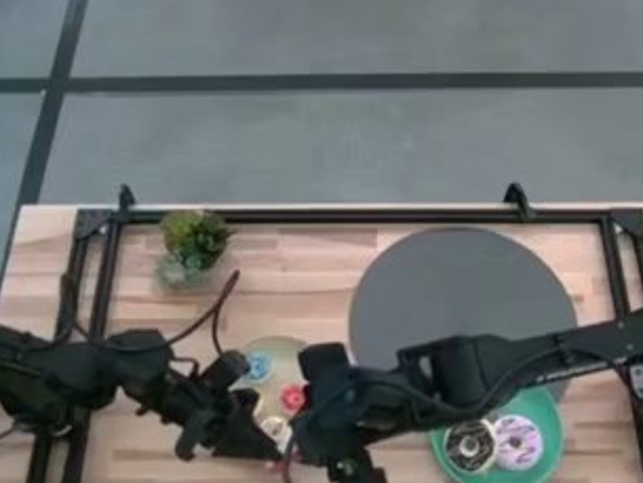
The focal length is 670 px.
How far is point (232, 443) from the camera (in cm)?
79.1
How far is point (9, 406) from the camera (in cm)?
89.3
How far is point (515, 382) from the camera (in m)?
0.62
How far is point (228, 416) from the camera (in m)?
0.77
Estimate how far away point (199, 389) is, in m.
0.79
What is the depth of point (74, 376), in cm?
78.2
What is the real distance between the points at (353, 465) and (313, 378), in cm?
10.5
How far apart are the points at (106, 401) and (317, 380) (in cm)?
25.6
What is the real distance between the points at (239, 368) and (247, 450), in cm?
9.7
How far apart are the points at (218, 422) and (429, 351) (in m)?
0.27
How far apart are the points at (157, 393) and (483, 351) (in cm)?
39.3
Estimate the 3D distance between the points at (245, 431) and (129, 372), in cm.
15.0
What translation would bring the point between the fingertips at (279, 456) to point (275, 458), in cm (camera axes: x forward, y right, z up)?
-0.4, -0.5, -0.2
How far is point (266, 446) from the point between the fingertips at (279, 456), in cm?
2.1
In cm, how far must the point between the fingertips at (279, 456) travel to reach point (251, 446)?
3.5
